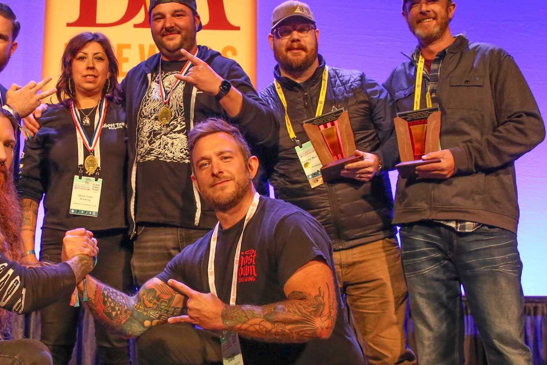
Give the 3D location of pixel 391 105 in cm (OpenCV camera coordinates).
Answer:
(45, -29, 308)

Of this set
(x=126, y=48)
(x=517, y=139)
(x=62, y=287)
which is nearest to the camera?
(x=62, y=287)

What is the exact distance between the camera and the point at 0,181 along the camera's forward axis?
7.04 ft

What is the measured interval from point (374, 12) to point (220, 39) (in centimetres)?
107

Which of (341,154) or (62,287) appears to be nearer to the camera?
(62,287)

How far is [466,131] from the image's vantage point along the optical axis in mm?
2780

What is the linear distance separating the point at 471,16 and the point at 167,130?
8.84 ft

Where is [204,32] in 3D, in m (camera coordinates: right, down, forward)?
(-0.38, -0.82, 4.25)

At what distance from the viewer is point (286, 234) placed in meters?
2.11

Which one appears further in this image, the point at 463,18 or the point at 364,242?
the point at 463,18

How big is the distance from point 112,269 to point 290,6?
4.05 feet

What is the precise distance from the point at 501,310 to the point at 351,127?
824mm

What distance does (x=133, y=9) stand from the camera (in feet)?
13.9

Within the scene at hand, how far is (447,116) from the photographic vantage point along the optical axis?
2.82 metres

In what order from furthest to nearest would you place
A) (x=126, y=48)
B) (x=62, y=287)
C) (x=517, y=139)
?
1. (x=126, y=48)
2. (x=517, y=139)
3. (x=62, y=287)

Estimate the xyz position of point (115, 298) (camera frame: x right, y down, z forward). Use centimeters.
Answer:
(-48, 35, 230)

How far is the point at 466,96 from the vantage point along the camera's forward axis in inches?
111

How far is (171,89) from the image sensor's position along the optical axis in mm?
2863

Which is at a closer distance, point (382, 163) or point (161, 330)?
point (161, 330)

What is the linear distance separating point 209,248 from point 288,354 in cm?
40

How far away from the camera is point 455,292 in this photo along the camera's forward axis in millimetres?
2749

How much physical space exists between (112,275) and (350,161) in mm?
954

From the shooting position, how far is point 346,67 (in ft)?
15.1
